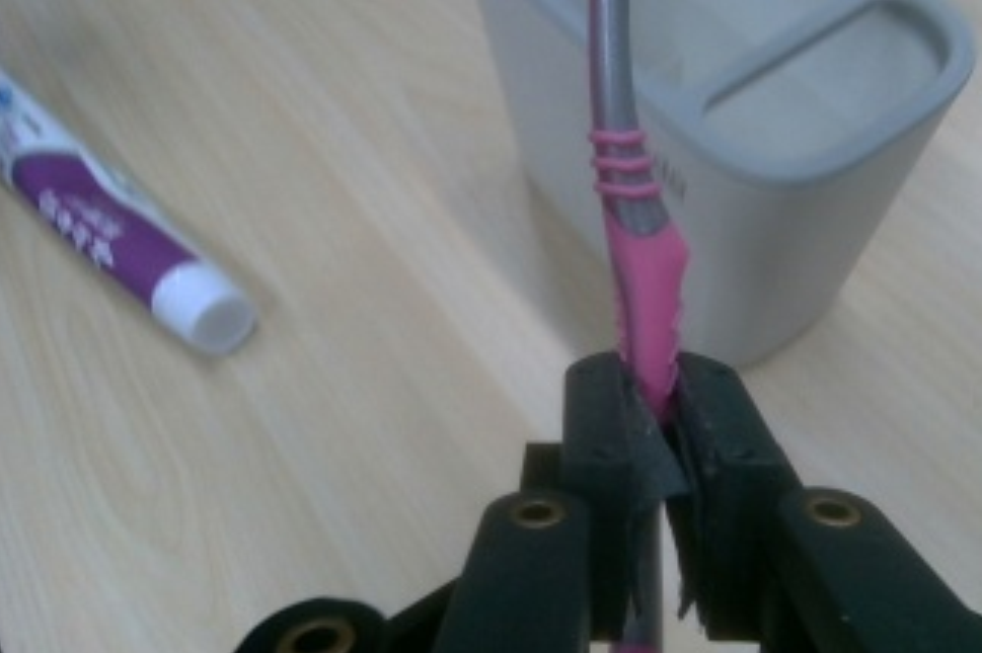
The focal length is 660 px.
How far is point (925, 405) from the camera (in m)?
0.24
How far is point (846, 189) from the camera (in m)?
0.15
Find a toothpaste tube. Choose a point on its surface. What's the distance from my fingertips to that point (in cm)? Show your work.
Where the fingertips would meet: at (634, 399), depth ≈ 11.2 cm
Toothpaste tube: at (83, 198), depth ≈ 27.3 cm
Ahead = object depth - fingertip depth = 27.3 - 11.2 = 16.1 cm
Right of the fingertips ≈ -21.7 cm
Down from the fingertips ≈ -7.4 cm
Total distance = √(ahead² + right² + down²) = √(16.1² + (-21.7)² + (-7.4)²) = 28.0 cm
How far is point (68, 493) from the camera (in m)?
0.25
